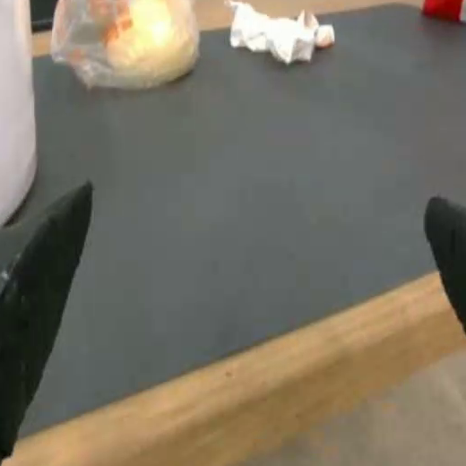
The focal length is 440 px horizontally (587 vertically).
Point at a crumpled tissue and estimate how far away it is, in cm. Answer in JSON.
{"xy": [280, 33], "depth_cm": 41.6}
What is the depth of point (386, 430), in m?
1.166
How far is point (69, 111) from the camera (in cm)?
32.6
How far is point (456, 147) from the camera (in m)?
0.262
